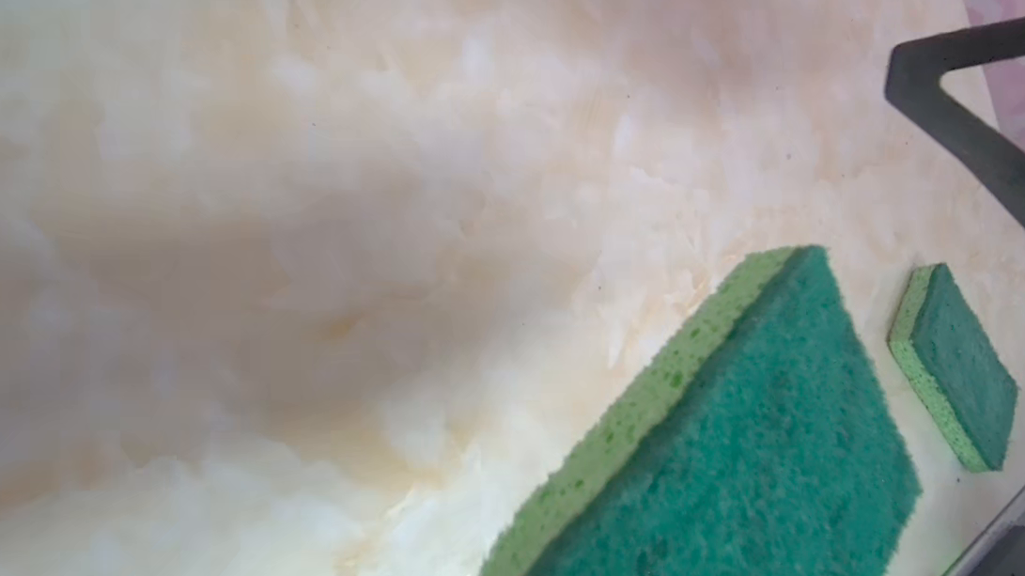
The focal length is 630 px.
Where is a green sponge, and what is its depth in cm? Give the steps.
Location: (939, 340)
Opposite edges: (906, 288), (1005, 455)
Size in the image = √((1005 − 906)² + (455 − 288)²) = 194 px
Actual size ≈ 12.6 cm
Depth = focal length × actual size ÷ size in the image = 630 × 12.6 ÷ 194 = 40.9 cm
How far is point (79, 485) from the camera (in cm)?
17.2
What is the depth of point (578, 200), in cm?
28.3
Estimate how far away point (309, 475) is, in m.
0.204
